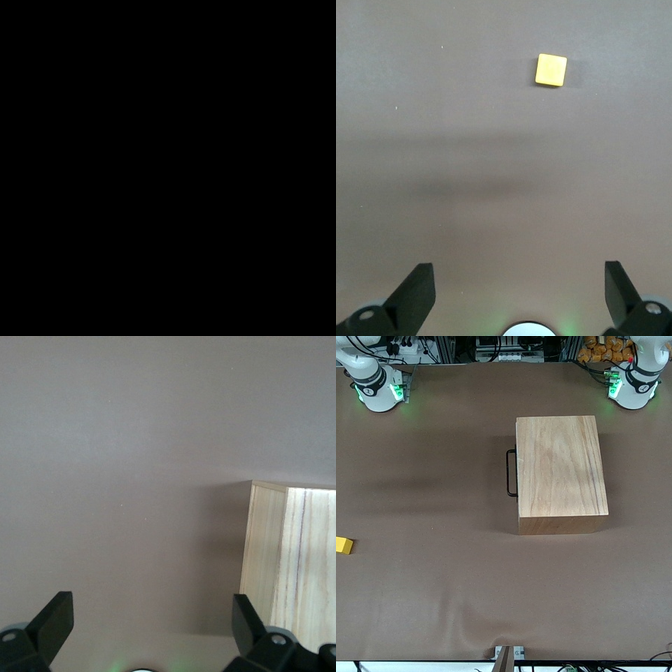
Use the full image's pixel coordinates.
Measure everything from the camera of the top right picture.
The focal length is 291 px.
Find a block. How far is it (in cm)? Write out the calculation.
Location: (551, 70)
Edges: (547, 85), (553, 54)
Size in the image = √((553 - 547)² + (85 - 54)²) = 32 px
True size ≈ 5.5 cm
Depth = focal length · true size / size in the image = 291 · 5.5 / 32 = 50.0 cm
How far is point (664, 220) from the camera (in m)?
0.62
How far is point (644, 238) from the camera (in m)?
0.64
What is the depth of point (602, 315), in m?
0.69
